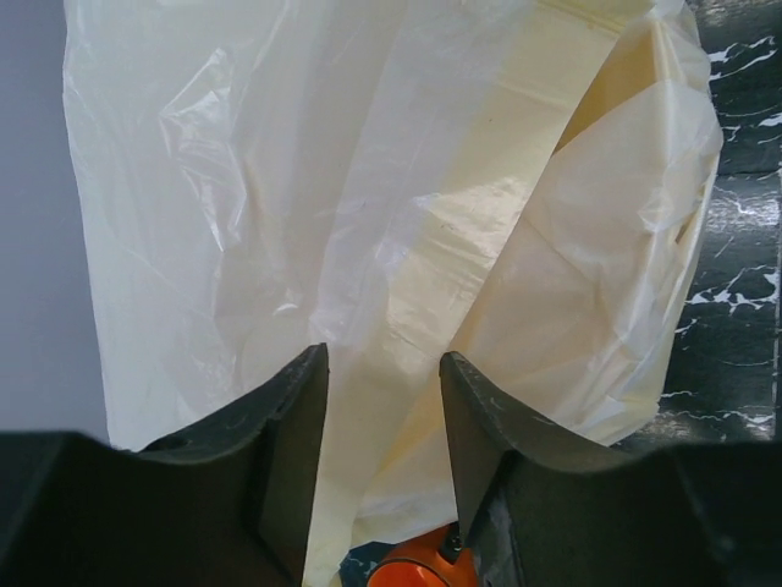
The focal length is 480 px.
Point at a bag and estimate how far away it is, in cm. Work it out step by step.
Location: (246, 214)
Edges: (93, 292), (683, 292)
Size in pixels = 683 − 93 = 590 px
Physical size ≈ 19.3 cm
Distance from the camera = focal length × physical size ÷ size in pixels = 480 × 19.3 ÷ 590 = 15.7 cm
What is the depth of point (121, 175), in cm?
15.7
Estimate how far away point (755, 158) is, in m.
0.307
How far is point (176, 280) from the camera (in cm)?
15.4
